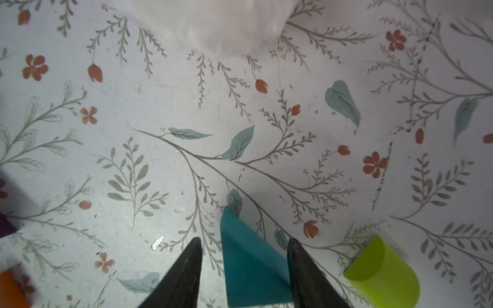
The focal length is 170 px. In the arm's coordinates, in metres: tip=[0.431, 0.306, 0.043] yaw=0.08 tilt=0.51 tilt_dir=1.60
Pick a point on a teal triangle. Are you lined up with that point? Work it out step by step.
Teal triangle: at (247, 266)
Spot straight below the gripper: (244, 232)
Error right in the picture ≈ 0.000 m
Error up in the picture ≈ -0.007 m
Picture right, in the arm's axes = (cos(yaw), sin(yaw)) = (cos(0.08), sin(0.08)) = (0.997, 0.080)
Picture up, in the arm's axes = (-sin(yaw), cos(yaw)) = (-0.080, 0.997)
Move = error right × picture right + error up × picture up = 0.000 × (0.997, 0.080) + (-0.007) × (-0.080, 0.997) = (0.001, -0.007) m
Goal = tip + move = (0.431, 0.306) + (0.001, -0.007) = (0.432, 0.299) m
Length of the move = √(0.001² + (-0.007)²) = 0.007 m
Lined up (within 0.02 m)? 0.007 < 0.02, so yes
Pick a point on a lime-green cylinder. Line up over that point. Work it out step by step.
Lime-green cylinder: at (384, 275)
Spot straight below the gripper: (244, 232)
Error right in the picture ≈ 0.084 m
Error up in the picture ≈ -0.019 m
Picture right, in the arm's axes = (cos(yaw), sin(yaw)) = (cos(0.08), sin(0.08)) = (0.997, 0.080)
Picture up, in the arm's axes = (-sin(yaw), cos(yaw)) = (-0.080, 0.997)
Move = error right × picture right + error up × picture up = 0.084 × (0.997, 0.080) + (-0.019) × (-0.080, 0.997) = (0.085, -0.012) m
Goal = tip + move = (0.431, 0.306) + (0.085, -0.012) = (0.516, 0.294) m
Length of the move = √(0.085² + (-0.012)²) = 0.086 m
Lined up before moving (within 0.02 m)? 0.086 ≥ 0.02, so no
